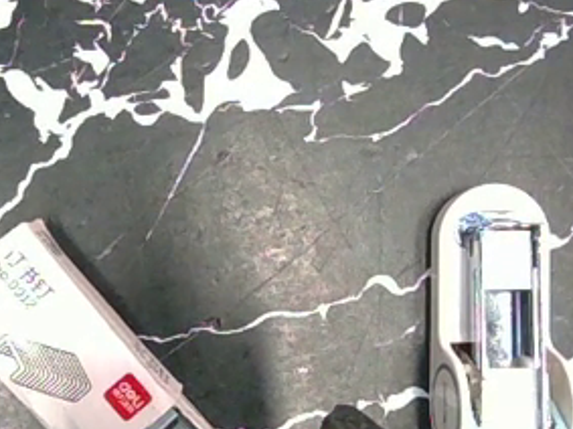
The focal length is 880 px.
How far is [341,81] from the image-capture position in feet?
0.737

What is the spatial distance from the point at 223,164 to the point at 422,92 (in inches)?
2.06

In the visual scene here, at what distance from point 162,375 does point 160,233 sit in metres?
0.036

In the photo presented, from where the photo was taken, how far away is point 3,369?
0.191 meters

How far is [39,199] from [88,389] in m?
0.051

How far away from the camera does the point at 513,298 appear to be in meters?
0.211

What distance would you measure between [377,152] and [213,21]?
0.170 ft

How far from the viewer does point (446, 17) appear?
229 millimetres

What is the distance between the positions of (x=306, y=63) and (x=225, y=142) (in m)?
0.028

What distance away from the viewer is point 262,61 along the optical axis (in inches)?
8.76

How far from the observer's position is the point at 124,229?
0.216 metres

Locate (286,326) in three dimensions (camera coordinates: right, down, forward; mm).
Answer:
(-1, 28, 219)

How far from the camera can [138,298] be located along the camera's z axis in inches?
8.47

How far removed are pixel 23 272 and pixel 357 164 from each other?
86 millimetres

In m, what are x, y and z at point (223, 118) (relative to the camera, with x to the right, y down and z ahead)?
(-0.016, -0.023, 0.220)

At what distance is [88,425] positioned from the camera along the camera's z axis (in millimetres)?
192

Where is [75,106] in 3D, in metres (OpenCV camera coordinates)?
(-0.052, -0.026, 0.216)

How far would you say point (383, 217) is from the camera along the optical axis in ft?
0.735
